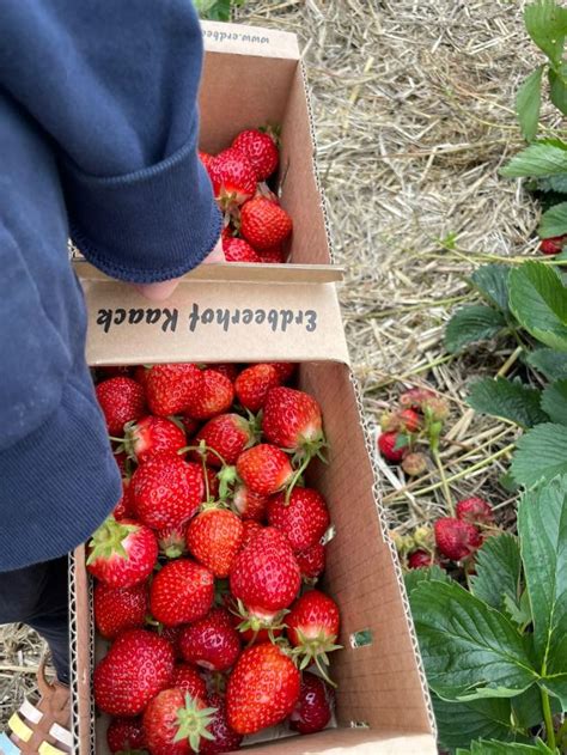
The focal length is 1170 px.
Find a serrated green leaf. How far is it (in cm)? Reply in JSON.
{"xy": [468, 645], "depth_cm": 60.4}
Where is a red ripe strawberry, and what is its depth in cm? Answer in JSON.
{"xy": [261, 689], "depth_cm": 61.5}
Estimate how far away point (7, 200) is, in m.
0.436
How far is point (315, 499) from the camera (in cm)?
68.8
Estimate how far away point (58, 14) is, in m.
0.451
